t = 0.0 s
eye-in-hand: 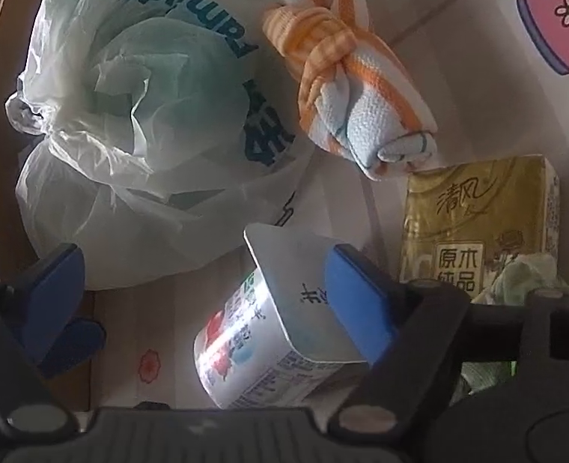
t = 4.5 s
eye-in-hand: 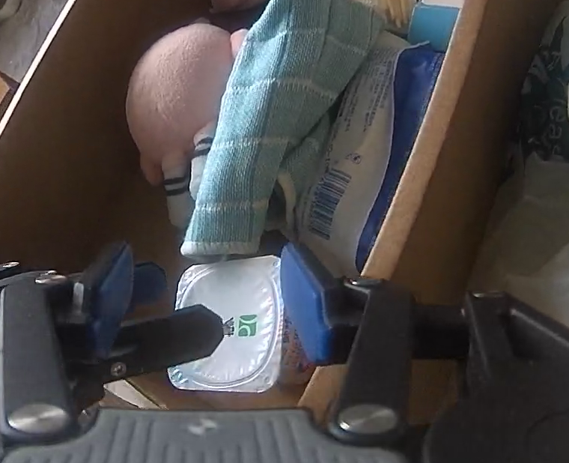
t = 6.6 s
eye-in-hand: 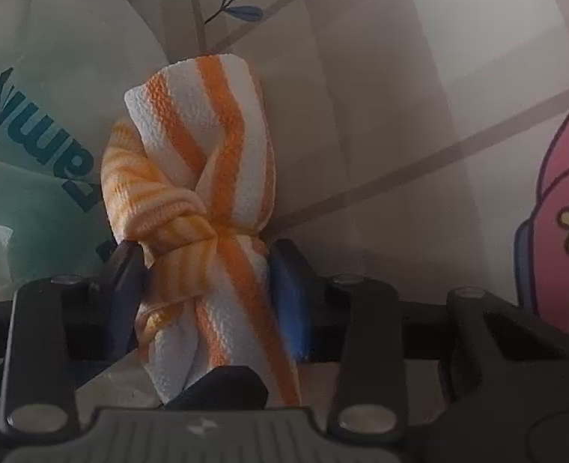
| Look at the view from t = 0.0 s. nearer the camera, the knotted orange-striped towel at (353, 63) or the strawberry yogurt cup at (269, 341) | the strawberry yogurt cup |
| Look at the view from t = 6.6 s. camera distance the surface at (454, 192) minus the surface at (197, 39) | -7.7cm |
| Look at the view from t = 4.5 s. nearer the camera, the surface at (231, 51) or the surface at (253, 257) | the surface at (253, 257) |
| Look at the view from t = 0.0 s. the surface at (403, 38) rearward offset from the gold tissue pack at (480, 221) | 8.0cm |
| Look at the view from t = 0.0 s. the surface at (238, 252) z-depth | 30.1cm |
